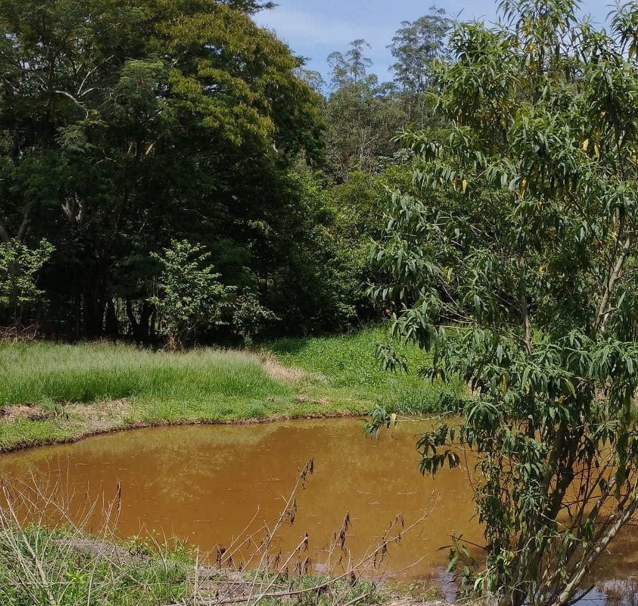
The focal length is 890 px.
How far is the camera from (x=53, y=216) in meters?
24.2

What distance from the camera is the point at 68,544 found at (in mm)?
7063

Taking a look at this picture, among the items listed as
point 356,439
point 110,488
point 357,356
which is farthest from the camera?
point 357,356

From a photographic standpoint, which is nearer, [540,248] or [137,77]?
[540,248]

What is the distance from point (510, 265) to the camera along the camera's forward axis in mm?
6582

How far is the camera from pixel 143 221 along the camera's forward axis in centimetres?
2449

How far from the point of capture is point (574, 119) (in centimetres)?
607

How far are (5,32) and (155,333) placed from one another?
9.11 m

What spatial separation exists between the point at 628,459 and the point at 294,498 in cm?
556

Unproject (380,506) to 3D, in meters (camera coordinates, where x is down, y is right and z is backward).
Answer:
(2.43, 0.73, -10.48)

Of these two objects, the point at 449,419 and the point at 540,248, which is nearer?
the point at 540,248

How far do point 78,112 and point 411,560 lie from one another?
17.1 meters

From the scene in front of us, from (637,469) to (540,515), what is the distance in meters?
0.77

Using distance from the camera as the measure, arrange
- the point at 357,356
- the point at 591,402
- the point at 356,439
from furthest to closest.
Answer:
1. the point at 357,356
2. the point at 356,439
3. the point at 591,402

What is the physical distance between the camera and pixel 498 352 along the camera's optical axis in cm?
564

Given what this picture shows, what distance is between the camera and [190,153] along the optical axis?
2427 centimetres

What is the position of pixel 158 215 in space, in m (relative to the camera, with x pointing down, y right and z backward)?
(-2.37, -4.35, -24.70)

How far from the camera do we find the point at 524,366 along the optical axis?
5.59 m

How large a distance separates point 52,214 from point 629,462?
20421 millimetres

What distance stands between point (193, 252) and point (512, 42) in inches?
667

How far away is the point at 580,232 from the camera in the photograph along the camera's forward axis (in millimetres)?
5813

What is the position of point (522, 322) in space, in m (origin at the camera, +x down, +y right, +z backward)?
(0.15, 1.55, -6.67)

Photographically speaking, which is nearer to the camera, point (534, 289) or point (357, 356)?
point (534, 289)
